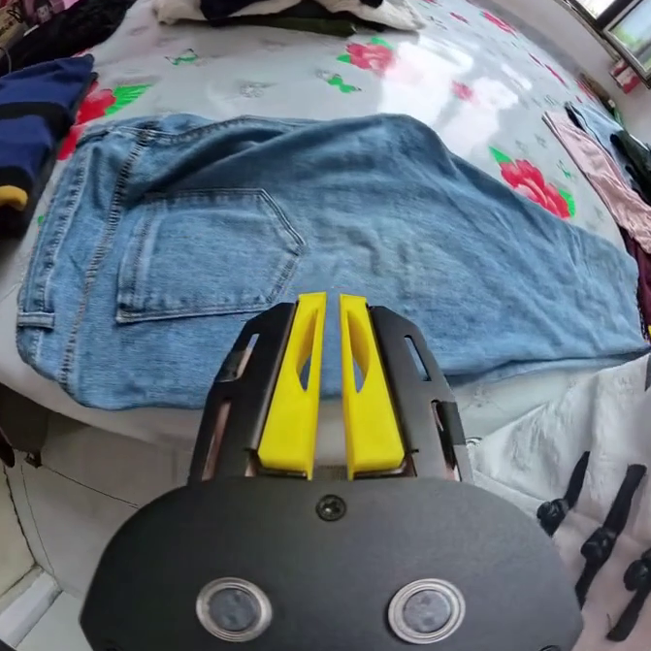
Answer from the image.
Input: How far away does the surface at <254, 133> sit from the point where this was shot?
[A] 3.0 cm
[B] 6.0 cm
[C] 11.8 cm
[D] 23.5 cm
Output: [D]
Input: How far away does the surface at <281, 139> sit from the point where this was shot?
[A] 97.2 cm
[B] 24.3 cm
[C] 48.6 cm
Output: [B]
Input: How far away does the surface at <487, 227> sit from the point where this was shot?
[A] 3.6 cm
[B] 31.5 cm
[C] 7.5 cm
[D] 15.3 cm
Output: [B]
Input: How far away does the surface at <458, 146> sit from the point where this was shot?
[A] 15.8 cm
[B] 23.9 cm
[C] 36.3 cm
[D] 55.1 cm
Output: [C]
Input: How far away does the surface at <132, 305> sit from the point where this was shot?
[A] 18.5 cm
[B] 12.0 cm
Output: [A]
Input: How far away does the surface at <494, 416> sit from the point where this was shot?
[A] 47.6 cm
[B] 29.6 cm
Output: [B]
